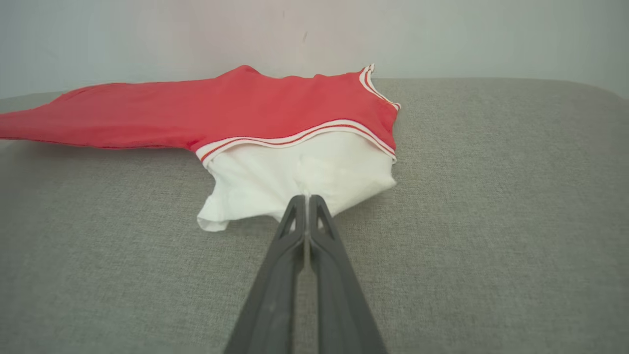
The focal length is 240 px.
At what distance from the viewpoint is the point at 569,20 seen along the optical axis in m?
0.341

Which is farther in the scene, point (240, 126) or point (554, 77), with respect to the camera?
point (554, 77)

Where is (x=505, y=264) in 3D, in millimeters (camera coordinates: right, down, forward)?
(114, 53, 140)

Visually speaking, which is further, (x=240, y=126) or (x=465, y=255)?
(x=240, y=126)

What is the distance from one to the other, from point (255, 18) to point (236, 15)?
0.033 m

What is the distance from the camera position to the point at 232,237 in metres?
0.160

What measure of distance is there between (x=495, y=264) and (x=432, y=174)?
0.237 feet

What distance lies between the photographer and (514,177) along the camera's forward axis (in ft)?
0.595

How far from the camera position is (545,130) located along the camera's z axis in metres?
0.221

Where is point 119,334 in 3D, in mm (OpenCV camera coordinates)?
(-109, 89, 129)

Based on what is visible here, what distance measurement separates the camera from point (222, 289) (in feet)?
0.461

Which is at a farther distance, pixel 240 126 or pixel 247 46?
pixel 247 46

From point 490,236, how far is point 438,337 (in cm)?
7.2

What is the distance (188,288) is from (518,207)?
222 millimetres

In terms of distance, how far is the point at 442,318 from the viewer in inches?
4.94

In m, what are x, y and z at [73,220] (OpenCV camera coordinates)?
(-0.183, 0.034, 0.177)

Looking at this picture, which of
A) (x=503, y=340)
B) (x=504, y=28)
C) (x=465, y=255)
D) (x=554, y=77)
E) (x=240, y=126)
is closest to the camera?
(x=503, y=340)

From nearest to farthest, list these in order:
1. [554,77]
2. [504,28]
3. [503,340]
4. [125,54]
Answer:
[503,340] < [504,28] < [554,77] < [125,54]

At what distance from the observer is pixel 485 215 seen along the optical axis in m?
0.161

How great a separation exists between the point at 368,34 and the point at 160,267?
42.8cm

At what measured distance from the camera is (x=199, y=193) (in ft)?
0.606

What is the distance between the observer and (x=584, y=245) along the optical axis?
0.476 ft

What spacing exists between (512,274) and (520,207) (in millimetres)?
53
